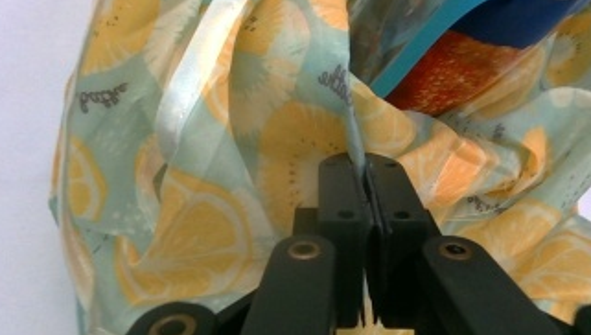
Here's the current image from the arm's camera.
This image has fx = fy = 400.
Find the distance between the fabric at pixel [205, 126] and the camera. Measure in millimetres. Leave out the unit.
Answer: 92
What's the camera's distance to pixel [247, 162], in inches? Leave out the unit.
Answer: 4.3
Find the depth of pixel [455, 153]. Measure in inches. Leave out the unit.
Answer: 4.6
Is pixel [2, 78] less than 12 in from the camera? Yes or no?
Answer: Yes
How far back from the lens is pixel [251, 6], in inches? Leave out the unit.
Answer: 3.8
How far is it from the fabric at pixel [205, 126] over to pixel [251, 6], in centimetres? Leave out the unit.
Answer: 3.2
